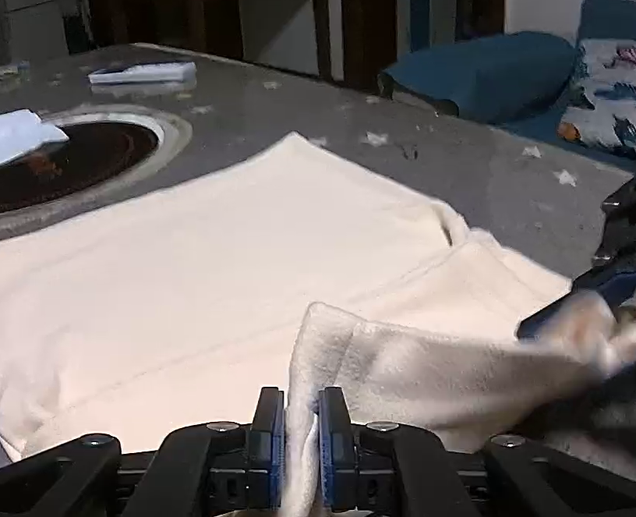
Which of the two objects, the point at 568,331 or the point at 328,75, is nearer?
the point at 568,331

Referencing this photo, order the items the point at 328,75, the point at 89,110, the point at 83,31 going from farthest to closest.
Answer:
1. the point at 83,31
2. the point at 328,75
3. the point at 89,110

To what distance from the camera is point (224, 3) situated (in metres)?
3.036

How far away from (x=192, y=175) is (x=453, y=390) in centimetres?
31.7

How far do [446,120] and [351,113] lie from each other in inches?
3.65

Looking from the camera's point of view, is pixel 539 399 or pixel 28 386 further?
pixel 28 386

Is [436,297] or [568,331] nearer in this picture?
[568,331]

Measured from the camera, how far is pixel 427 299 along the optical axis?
0.253 metres

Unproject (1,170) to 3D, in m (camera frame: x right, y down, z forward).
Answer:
(-0.304, -0.085, 0.493)

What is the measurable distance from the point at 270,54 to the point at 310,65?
12.72 inches

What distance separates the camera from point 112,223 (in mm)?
353

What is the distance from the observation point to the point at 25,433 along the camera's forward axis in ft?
0.645

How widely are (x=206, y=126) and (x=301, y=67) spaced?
2.474m

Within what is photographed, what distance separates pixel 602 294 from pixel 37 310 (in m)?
0.263

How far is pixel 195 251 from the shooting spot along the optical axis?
0.321 m

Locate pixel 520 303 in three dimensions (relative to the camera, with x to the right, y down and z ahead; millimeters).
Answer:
(92, 20, 251)

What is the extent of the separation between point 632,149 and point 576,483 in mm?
1382

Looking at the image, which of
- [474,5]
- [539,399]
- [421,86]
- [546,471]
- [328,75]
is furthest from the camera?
[474,5]

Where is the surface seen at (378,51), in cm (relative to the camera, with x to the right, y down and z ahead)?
(29.2, -98.7, 263.2)

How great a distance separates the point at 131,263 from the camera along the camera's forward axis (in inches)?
12.34

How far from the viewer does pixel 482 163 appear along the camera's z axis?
1.429 ft

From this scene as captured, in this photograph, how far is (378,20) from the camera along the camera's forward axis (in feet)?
8.370

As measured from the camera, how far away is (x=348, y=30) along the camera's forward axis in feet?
8.295
